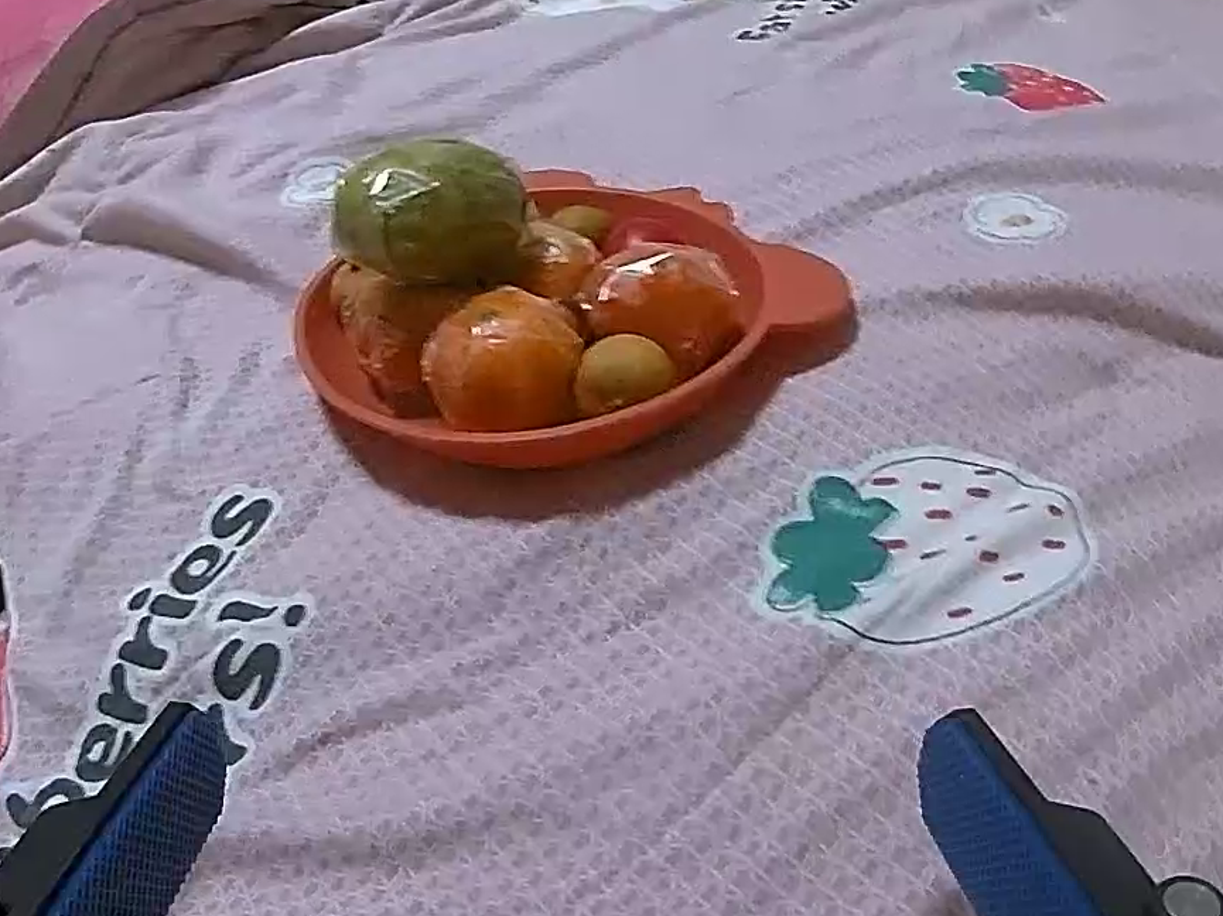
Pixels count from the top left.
<question>Depth reading at the orange plate (cm)?</question>
<answer>23.0 centimeters.</answer>
<question>Determine whether the large green fruit is narrower than 3 centimeters.</question>
<answer>Nope.</answer>
<question>Depth to the large green fruit, please. In cm, please.</question>
<answer>22.2 centimeters.</answer>
